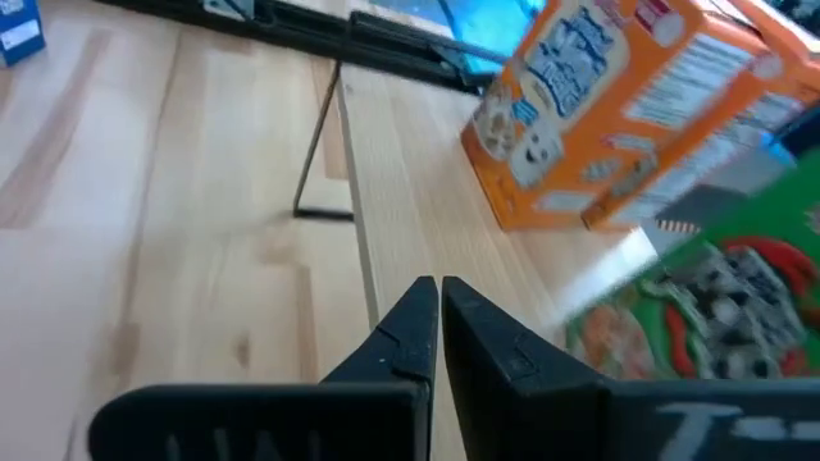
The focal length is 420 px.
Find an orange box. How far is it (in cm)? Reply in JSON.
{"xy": [622, 65], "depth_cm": 15.7}
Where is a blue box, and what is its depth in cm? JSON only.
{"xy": [21, 26], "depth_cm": 32.5}
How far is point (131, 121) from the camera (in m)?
0.346
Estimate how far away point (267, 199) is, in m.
0.354
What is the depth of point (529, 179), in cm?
20.0
